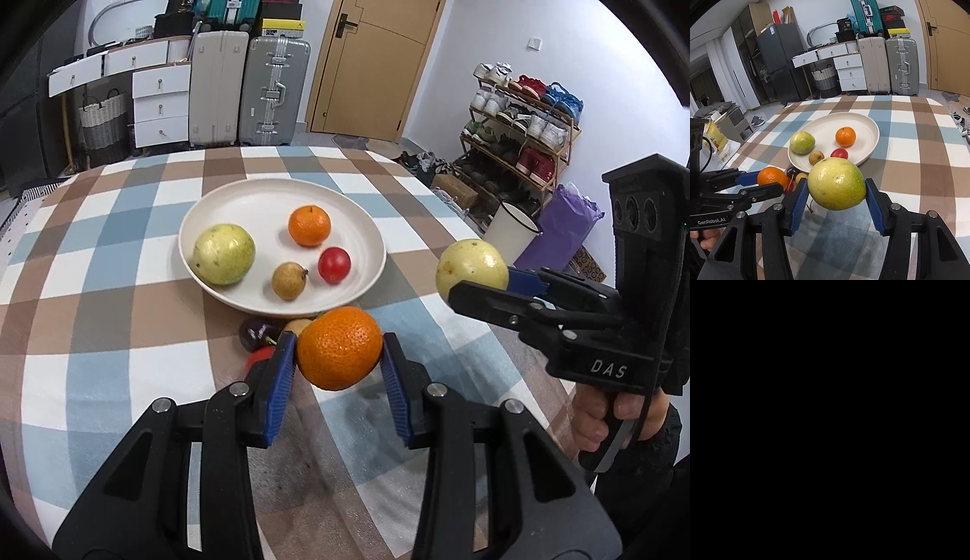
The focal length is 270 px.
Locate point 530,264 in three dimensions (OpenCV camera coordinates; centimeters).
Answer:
(107.5, -3.1, 119.8)

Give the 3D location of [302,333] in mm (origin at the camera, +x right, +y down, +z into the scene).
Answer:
(-16, 28, 116)

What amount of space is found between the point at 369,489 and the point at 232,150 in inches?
20.56

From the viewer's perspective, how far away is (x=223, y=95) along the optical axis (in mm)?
1306

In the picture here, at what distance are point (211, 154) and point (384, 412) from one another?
46.7cm

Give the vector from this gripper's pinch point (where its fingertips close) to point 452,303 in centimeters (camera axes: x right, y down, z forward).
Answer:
(6.4, -1.6, 0.6)

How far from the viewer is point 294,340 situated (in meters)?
0.117

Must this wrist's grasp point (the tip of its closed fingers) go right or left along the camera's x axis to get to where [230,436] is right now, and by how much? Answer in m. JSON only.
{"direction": "left", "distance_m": 0.028}

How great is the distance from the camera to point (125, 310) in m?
0.178

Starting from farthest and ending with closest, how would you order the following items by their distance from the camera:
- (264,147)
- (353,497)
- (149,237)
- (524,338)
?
1. (264,147)
2. (149,237)
3. (353,497)
4. (524,338)

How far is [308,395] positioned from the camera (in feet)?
0.579

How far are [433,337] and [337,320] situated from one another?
165mm

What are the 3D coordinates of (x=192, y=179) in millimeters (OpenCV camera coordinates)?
(-218, -138, 339)

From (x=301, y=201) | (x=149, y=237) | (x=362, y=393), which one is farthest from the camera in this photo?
(x=301, y=201)

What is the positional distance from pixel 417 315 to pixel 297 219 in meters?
0.155

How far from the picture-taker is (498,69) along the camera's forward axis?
1.146 meters

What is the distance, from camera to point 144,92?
1.036 meters

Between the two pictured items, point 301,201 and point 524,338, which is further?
point 301,201

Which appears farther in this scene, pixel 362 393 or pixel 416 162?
pixel 416 162

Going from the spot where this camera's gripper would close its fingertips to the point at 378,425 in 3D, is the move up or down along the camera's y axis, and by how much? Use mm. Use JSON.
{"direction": "down", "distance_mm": 80}

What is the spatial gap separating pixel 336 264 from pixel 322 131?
8.772 ft

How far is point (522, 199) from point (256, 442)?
5.884ft

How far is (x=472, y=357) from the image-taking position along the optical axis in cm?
23.1

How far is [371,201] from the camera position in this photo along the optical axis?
1.294 ft

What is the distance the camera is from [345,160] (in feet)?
1.610

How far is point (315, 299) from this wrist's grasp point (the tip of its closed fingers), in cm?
10.5

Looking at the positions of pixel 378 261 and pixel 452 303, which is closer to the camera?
pixel 452 303
